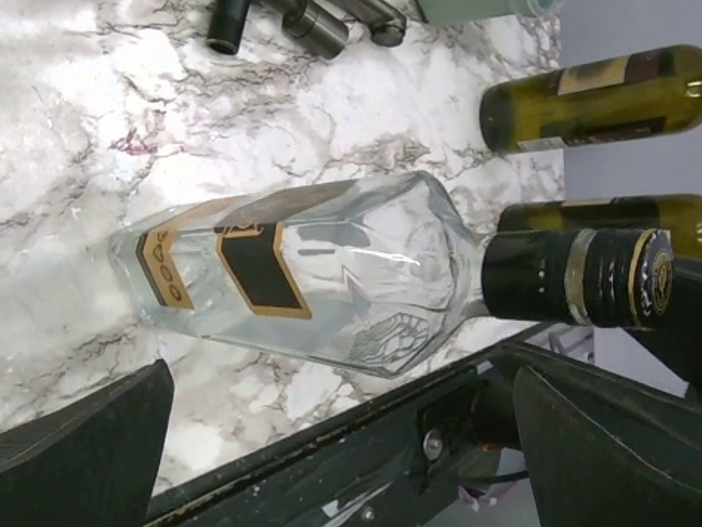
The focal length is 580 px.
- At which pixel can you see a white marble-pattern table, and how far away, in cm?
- (23, 150), 30cm
